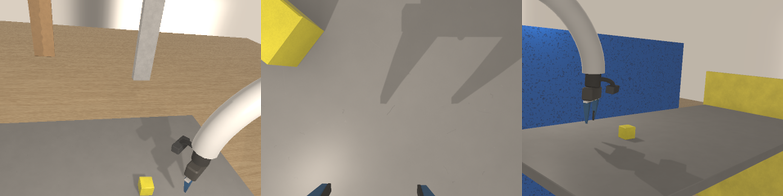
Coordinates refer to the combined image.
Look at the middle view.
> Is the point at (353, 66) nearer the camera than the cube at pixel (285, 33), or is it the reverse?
I'd say the cube at pixel (285, 33).
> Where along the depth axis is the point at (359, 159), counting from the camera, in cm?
Around 17.6 centimetres.
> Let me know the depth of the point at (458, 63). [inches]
That's 6.5 inches.
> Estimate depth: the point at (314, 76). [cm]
Somewhere near 16.4 centimetres.
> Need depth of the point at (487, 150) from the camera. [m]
That's 0.177 metres.
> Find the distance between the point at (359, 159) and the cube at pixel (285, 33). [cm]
Somewhere around 12.8 centimetres.
